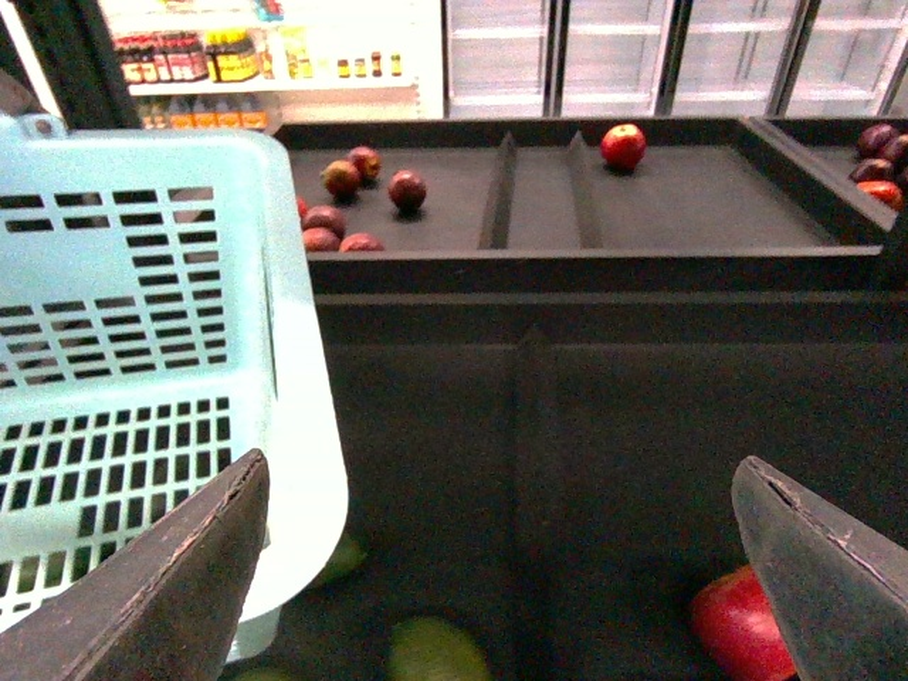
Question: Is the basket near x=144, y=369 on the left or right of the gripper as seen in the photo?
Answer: I'd say left.

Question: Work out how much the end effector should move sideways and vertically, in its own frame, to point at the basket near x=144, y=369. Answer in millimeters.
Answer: Shift 242 mm to the left and 156 mm down.

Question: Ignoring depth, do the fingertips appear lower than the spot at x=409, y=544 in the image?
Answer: No.

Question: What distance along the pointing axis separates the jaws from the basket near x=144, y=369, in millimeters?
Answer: Close to 280 mm.

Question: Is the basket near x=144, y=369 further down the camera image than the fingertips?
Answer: No.

